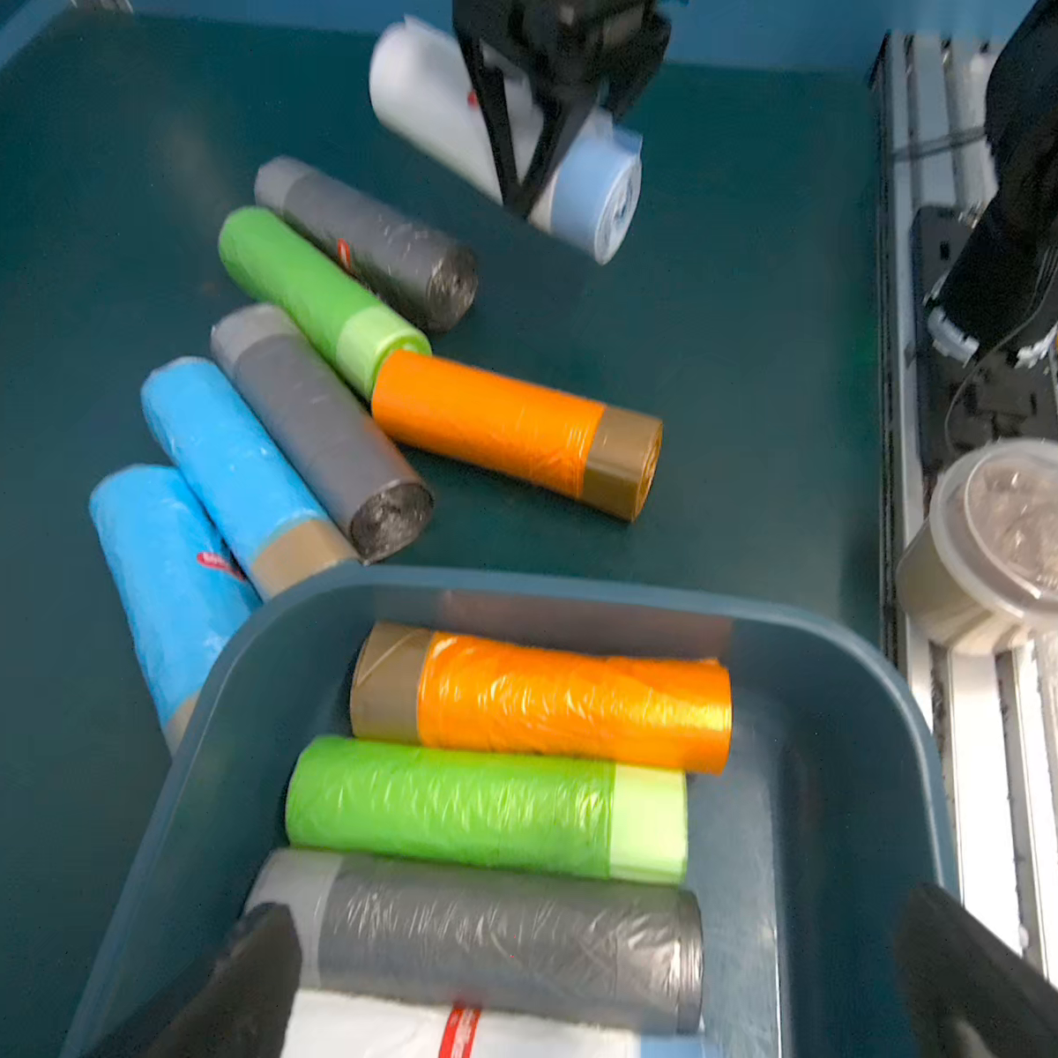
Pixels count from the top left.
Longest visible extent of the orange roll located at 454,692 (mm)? 147 mm
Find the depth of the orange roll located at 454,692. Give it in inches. 9 in
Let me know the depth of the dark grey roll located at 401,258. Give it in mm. 338 mm
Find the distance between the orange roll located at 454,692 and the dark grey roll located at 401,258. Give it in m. 0.24 m
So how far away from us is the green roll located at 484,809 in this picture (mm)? 215 mm
